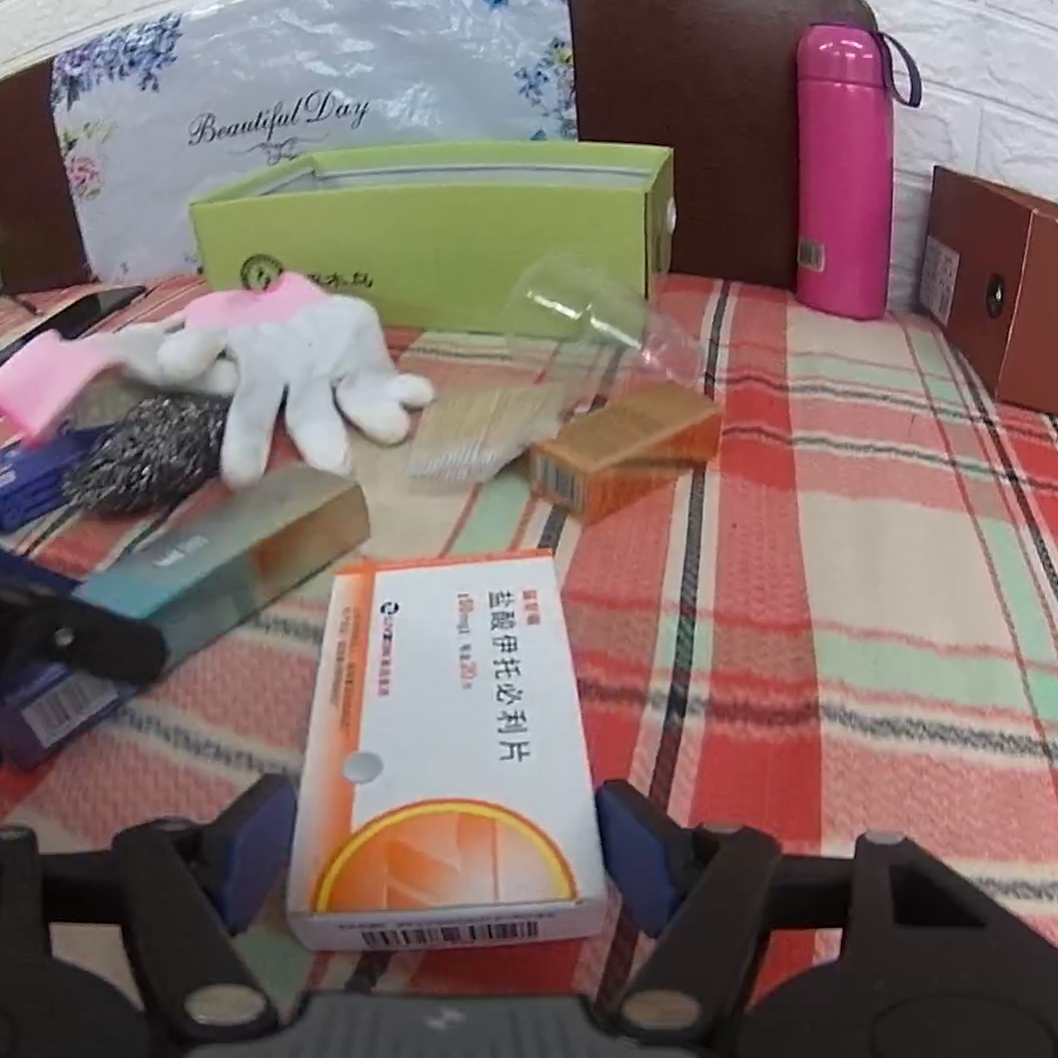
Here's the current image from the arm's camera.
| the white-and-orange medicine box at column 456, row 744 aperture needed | 57 mm |
